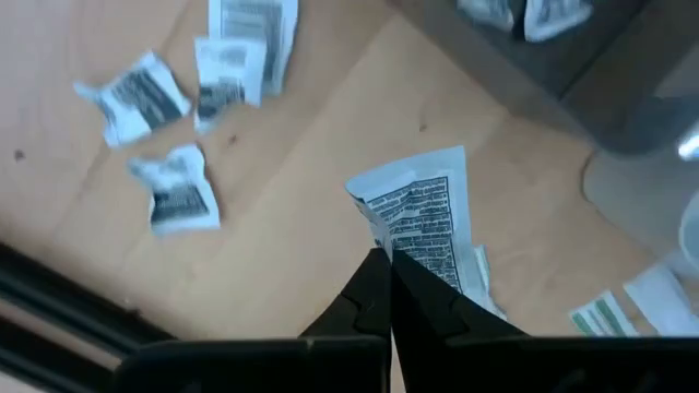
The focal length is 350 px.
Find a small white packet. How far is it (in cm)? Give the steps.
Position in the image: (182, 201)
Edge pixels: (165, 159), (185, 229)
Size in pixels = sqrt((185 - 165)**2 + (229 - 159)**2) = 73 px
Actual size ~ 4.6 cm
Distance = focal length * actual size / size in pixels = 350 * 4.6 / 73 = 22.1 cm
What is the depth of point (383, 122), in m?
0.215
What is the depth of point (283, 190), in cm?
22.5
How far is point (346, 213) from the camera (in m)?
0.231
